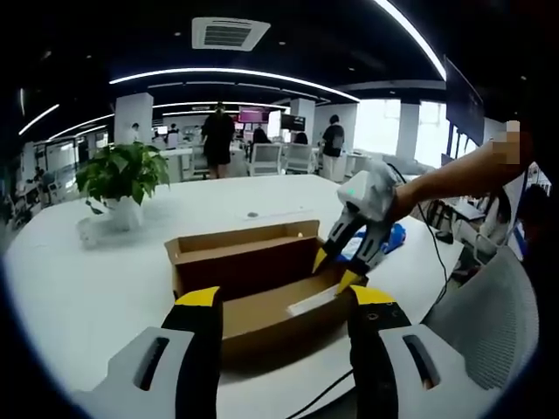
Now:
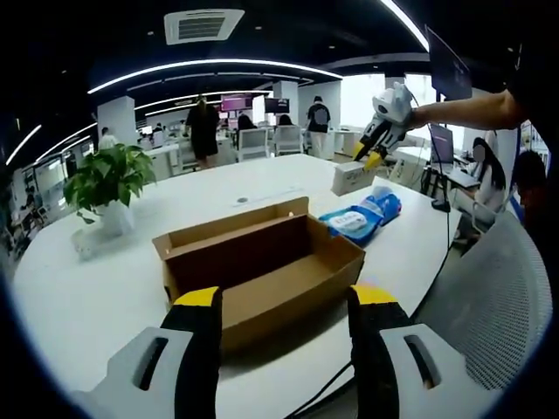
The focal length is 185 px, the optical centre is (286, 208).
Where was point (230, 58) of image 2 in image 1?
[251, 69]
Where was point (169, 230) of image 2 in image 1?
[179, 234]
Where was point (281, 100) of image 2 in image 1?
[298, 118]
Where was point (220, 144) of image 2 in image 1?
[233, 154]
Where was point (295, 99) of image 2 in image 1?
[311, 118]
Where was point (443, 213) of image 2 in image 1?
[445, 244]
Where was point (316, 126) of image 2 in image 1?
[332, 150]
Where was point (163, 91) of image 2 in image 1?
[183, 93]
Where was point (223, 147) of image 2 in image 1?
[235, 157]
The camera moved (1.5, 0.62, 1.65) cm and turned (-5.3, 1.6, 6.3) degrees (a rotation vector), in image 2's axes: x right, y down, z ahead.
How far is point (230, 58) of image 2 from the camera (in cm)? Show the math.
Match in image 1: (251, 69)
Lens distortion: too large to triangulate
Depth ≈ 315.2 cm
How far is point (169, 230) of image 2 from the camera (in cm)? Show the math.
Match in image 1: (179, 234)
Lens distortion: too large to triangulate
Depth ≈ 47.9 cm
